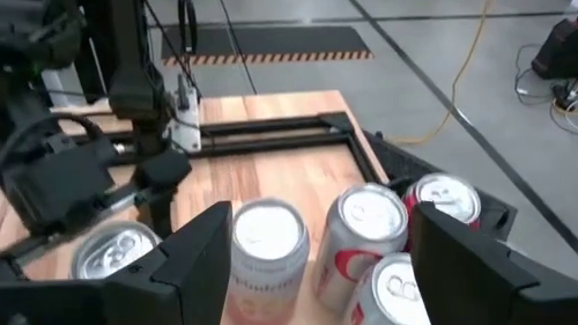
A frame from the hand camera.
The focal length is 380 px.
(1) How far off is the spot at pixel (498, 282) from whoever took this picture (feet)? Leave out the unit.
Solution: 0.2
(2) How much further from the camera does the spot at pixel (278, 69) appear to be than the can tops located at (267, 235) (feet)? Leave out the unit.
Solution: 7.1
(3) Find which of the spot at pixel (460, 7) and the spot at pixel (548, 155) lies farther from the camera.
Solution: spot at pixel (460, 7)
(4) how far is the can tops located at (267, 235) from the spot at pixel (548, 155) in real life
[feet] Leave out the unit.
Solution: 7.7
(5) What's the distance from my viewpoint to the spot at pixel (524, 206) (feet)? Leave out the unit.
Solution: 5.9
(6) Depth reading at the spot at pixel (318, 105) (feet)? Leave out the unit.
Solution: 2.6
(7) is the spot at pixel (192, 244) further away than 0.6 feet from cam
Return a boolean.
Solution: false
